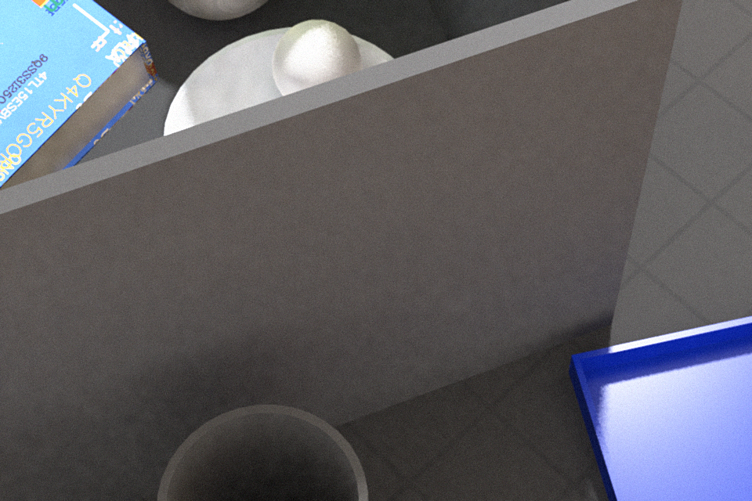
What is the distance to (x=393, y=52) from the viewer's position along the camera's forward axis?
28.01 inches

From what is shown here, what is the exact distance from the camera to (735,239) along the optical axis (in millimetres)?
660

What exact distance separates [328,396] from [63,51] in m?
0.171

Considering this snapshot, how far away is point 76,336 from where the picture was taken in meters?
0.488

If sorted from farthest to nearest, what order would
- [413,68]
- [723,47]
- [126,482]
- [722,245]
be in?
[723,47]
[722,245]
[126,482]
[413,68]

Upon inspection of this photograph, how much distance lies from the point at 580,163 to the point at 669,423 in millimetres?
147

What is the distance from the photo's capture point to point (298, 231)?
19.09 inches

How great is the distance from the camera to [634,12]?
17.82 inches

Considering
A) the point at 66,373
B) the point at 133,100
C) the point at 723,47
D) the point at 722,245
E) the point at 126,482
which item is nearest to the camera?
the point at 66,373

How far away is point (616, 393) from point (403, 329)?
0.345 ft

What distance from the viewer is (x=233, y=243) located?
47.7 centimetres

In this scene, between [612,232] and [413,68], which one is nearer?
[413,68]

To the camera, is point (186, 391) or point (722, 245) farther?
point (722, 245)

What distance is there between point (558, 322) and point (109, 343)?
0.200 metres

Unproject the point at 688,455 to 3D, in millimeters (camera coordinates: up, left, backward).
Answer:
(-81, -123, -608)

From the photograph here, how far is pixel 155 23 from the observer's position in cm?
72.5

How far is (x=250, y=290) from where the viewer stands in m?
0.505

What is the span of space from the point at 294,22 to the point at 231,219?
0.903ft

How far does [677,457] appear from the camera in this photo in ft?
1.995

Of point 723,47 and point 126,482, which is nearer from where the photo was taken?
point 126,482

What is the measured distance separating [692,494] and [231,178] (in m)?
0.254

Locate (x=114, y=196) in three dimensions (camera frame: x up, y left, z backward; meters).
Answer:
(0.015, 0.073, -0.432)

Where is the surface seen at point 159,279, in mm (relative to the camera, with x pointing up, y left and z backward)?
(-9, 67, -478)
